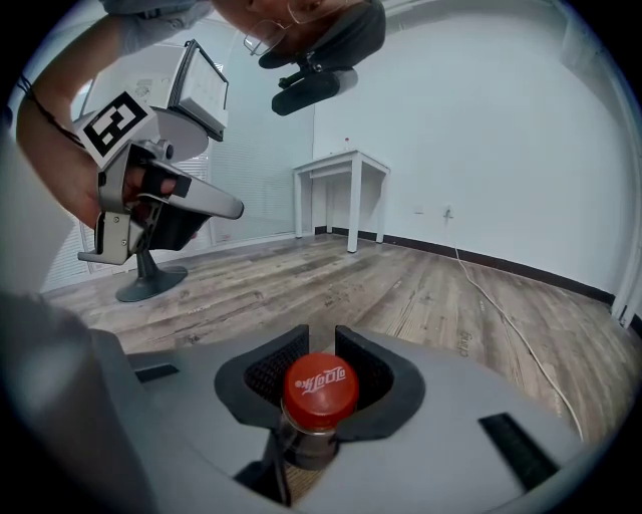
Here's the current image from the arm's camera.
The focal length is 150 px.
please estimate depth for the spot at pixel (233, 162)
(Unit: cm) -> Approx. 105 cm
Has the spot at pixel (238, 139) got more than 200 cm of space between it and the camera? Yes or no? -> No
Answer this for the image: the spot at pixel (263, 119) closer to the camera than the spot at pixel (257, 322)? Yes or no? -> No
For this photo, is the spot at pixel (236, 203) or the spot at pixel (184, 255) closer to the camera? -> The spot at pixel (236, 203)
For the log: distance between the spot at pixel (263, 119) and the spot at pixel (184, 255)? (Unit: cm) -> Approx. 137 cm
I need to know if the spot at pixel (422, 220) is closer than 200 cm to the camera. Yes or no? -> Yes
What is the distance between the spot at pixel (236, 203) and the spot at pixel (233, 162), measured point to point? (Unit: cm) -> Approx. 132 cm
